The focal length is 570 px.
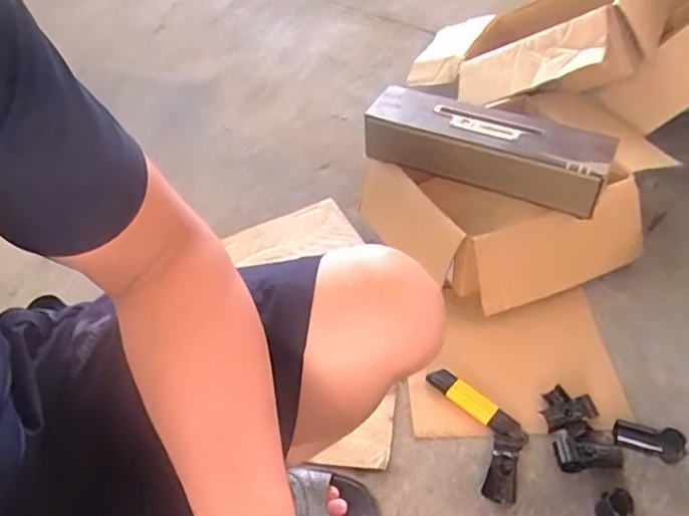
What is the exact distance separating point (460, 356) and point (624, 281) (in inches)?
12.22

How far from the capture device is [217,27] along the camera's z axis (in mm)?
1847

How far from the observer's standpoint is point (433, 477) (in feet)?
2.390

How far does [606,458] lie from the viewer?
2.372 feet

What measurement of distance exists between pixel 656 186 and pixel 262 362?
1027 mm

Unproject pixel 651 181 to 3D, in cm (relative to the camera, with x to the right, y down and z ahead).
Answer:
(61.7, -15.4, 114.2)

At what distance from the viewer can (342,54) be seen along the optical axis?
160.6cm

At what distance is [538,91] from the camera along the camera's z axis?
3.612 feet

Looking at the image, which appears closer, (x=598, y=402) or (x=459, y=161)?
(x=598, y=402)

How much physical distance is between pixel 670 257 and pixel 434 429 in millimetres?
547

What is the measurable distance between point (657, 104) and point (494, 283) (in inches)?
19.96

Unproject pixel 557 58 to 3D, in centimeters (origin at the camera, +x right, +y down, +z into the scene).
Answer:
(38.7, -36.1, 103.0)

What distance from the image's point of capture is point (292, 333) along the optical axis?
0.420 metres

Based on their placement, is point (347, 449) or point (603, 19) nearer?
point (347, 449)

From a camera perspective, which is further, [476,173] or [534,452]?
[476,173]

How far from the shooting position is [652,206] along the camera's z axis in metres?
1.043

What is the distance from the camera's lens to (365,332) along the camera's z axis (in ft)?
1.332

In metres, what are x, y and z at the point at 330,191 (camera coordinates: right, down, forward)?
(-0.027, -0.133, 1.136)

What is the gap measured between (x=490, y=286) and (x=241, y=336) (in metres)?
0.593

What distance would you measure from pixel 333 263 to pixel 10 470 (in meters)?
0.268

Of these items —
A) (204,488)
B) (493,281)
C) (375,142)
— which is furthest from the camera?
(375,142)

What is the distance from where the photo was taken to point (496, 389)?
811mm

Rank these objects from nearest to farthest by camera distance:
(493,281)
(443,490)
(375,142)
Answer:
(443,490) → (493,281) → (375,142)
